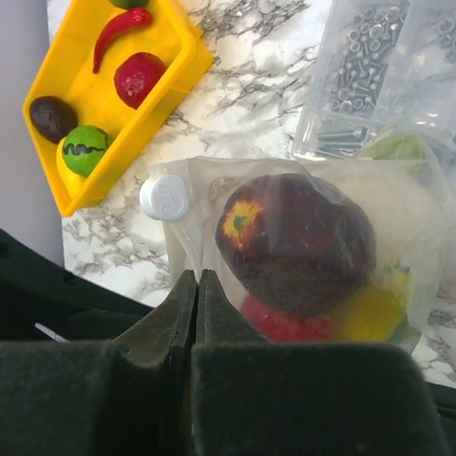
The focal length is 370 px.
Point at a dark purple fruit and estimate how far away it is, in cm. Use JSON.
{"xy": [52, 114], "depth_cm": 63.5}
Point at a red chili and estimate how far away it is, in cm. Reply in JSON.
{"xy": [136, 18], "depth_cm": 51.8}
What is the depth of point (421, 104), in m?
0.324
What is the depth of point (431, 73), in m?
0.318
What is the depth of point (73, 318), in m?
0.172
